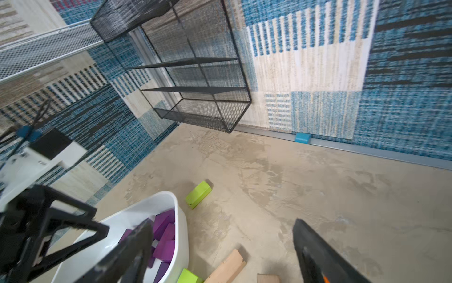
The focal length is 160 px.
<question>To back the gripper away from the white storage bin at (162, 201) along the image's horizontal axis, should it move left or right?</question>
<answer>right</answer>
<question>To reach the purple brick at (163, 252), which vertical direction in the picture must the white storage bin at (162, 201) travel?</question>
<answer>down</answer>
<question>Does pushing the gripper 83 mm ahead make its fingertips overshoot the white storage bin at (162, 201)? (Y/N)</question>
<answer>N</answer>
